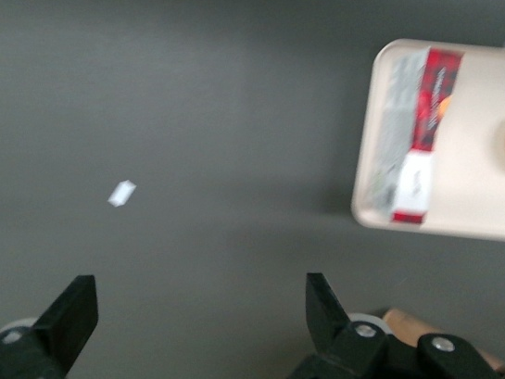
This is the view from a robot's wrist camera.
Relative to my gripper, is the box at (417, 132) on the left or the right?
Right.
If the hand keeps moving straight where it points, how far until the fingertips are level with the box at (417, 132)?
Approx. 269 mm.
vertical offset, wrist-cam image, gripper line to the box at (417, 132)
42 mm up.
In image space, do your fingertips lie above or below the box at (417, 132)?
Below.
